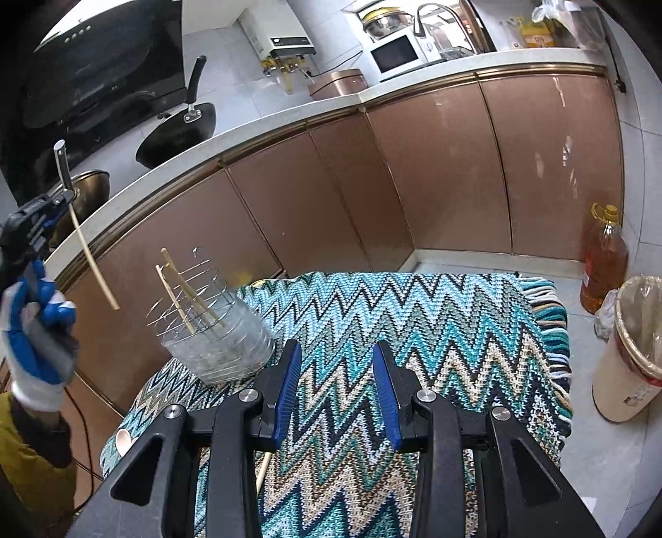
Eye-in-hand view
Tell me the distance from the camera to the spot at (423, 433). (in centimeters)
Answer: The camera sees the spot at (423, 433) at a depth of 6 cm.
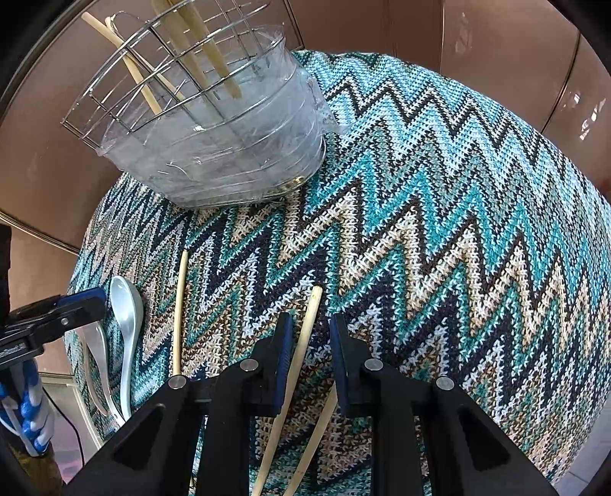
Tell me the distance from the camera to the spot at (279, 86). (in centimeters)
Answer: The camera sees the spot at (279, 86) at a depth of 8 cm.
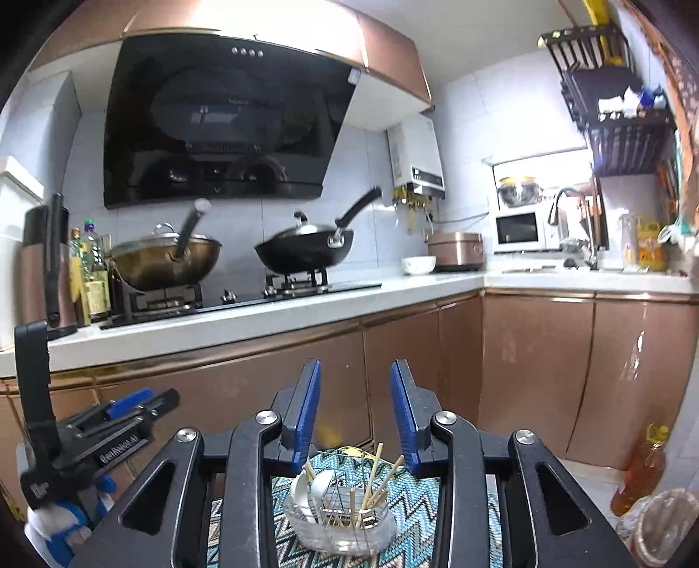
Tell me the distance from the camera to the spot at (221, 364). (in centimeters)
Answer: The camera sees the spot at (221, 364) at a depth of 41 cm.
